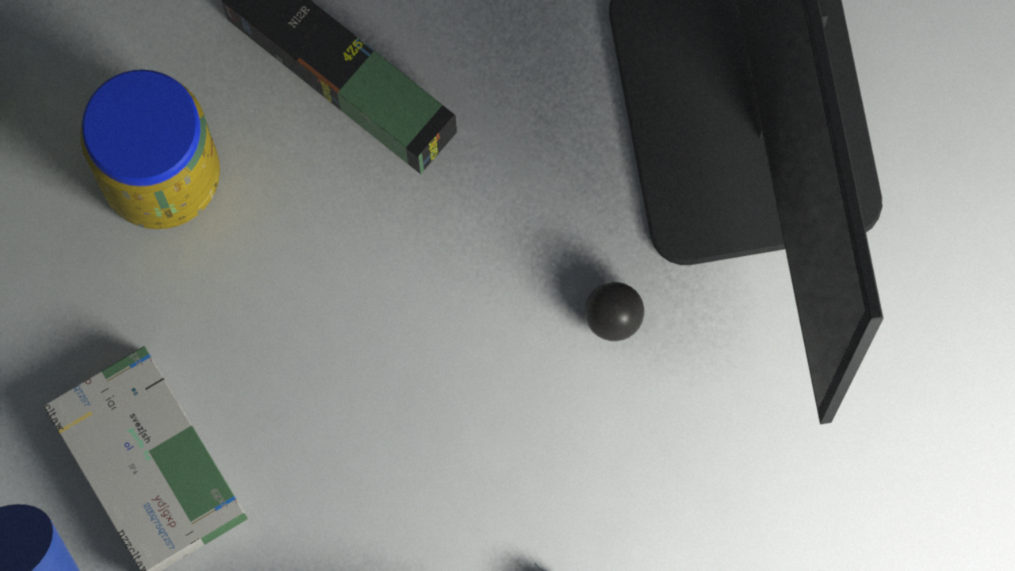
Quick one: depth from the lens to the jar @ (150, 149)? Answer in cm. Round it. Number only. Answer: 216
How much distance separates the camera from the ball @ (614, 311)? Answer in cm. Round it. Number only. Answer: 221
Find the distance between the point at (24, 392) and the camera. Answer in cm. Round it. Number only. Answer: 225
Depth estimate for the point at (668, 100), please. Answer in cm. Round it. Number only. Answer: 228
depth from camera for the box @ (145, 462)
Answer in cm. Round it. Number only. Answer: 221
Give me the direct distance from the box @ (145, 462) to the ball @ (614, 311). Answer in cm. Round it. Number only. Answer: 35
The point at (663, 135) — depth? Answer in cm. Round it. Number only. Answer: 228
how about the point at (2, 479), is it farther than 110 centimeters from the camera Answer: Yes
